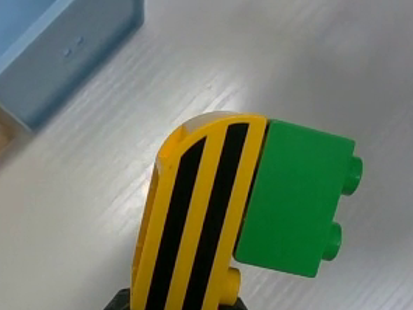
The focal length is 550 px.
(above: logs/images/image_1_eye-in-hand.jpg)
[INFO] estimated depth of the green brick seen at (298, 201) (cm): 11.7
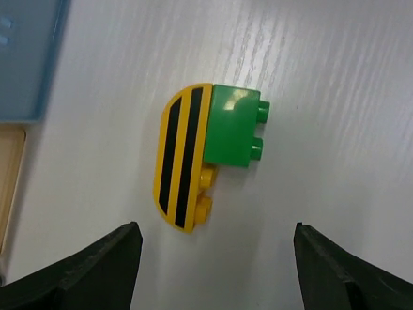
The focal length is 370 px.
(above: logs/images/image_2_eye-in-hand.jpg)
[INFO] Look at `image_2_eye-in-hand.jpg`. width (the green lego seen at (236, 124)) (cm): 1.9
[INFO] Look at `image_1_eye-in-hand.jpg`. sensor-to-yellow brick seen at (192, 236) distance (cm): 11.8
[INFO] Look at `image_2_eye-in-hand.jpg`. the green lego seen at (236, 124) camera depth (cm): 14.9
